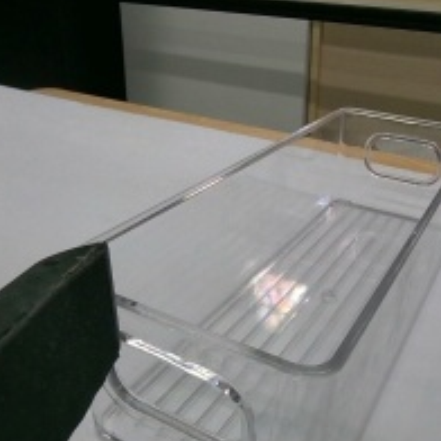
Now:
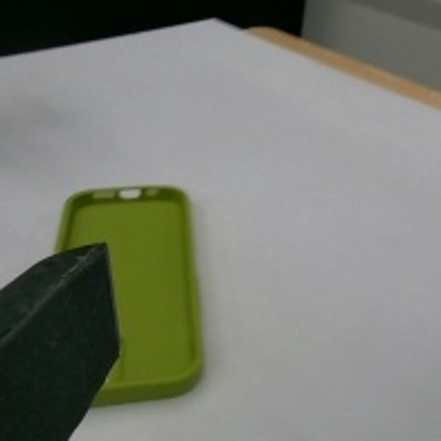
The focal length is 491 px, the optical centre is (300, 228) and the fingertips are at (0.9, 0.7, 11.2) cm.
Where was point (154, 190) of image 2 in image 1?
out of view
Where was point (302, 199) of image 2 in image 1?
[24, 199]
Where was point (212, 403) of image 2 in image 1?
out of view
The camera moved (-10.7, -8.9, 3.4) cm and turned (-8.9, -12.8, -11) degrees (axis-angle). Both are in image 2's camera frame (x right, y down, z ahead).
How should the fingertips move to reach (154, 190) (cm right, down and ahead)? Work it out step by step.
Match in image 1: out of view, so can't triangulate
Depth by eye ~ 32.8 cm
Right of the camera = (x - centre x) * depth / focal length = (154 - 300) * 32.8 / 491 = -9.8 cm
Down from the camera = (y - centre y) * depth / focal length = (190 - 228) * 32.8 / 491 = -2.5 cm
From the fingertips = (right, down, depth) - fingertips = (-9.8, -2.5, 32.8) - (0.9, 0.7, 11.2) = (-10.7, -3.2, 21.6) cm
Between the fingers? no
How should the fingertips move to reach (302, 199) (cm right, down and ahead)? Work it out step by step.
Match in image 1: (24, 199)
Lens distortion: small
Corrected for the turn = (24, 199) rotated by (8.9, 12.8, 11) degrees = (165, 88)
Shift in x = 165 - 302 = -137 px
Pixels from centre = 165 - 300 = -135 px
Depth = (focal length * move right - pixels from centre * move ahead) / shift = (491 * (-10.7) - (-135) * 3.4) / (-137) = (-5253.7 - (-459)) / (-137) = -4794.7 / (-137) = 35.0 cm
Right of the camera = (x - centre x) * depth / focal length = (302 - 300) * 35.0 / 491 = 0.1 cm
Down from the camera = (y - centre y) * depth / focal length = (199 - 228) * 35.0 / 491 = -2.1 cm
From the fingertips = (right, down, depth) - fingertips = (0.1, -2.1, 35.0) - (0.9, 0.7, 11.2) = (-0.8, -2.8, 23.8) cm
Between the fingers? no
